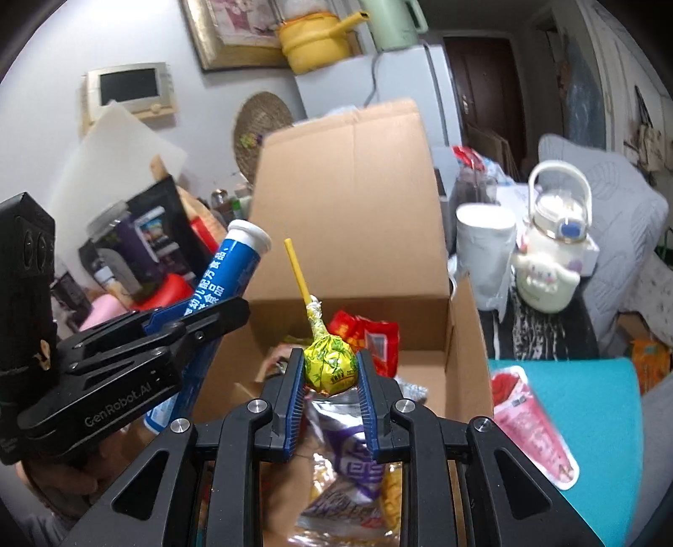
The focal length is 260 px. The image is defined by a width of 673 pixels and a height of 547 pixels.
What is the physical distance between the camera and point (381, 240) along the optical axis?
0.25 meters

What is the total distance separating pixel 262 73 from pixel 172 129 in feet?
1.42

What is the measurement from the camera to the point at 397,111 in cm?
26.4

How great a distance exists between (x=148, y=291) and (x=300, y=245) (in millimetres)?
185

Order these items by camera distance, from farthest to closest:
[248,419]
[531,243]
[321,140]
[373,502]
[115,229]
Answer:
[321,140] > [531,243] > [115,229] > [373,502] > [248,419]

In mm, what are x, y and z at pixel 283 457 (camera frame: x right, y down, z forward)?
(-13, 48, 61)

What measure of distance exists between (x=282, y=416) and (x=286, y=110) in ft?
2.27

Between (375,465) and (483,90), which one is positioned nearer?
(375,465)

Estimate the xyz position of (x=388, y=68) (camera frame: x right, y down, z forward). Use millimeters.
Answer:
(173, -660, 561)

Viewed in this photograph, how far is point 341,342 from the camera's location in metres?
0.11

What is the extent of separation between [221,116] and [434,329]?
717 mm

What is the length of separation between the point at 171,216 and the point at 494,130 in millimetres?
3697

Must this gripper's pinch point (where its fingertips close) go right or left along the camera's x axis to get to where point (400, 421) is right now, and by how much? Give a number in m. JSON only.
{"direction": "right", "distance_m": 0.021}

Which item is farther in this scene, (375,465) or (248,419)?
(375,465)

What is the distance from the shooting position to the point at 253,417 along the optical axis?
70mm

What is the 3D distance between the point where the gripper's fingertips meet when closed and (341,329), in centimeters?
11.5

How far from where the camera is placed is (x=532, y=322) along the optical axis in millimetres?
269

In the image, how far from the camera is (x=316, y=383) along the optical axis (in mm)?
103

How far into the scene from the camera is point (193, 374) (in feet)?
0.42

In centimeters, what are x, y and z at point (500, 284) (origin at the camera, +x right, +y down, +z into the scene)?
(20.9, -0.3, 27.1)

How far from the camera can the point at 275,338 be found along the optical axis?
13.02 inches

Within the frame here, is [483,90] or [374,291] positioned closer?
[374,291]

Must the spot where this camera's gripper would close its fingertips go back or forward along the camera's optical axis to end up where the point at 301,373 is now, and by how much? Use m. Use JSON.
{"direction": "back", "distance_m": 0.030}

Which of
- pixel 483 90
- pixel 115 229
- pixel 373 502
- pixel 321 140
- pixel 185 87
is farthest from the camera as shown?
pixel 483 90

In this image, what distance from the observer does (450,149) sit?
0.47 meters

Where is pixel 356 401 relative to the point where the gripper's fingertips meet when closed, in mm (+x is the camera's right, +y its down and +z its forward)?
(16, 39, 32)

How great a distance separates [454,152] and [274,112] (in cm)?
42.8
